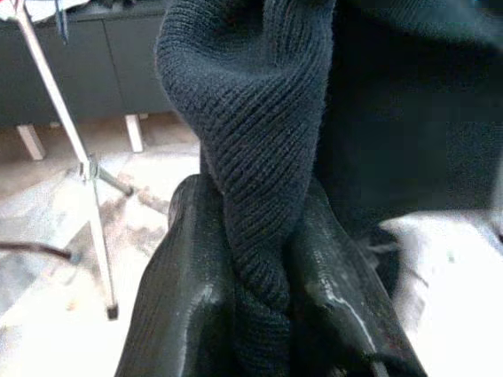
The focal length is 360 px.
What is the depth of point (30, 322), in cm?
85.8
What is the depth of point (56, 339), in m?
0.827
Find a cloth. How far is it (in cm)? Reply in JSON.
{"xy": [247, 53], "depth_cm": 7.4}
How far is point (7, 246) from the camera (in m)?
0.923
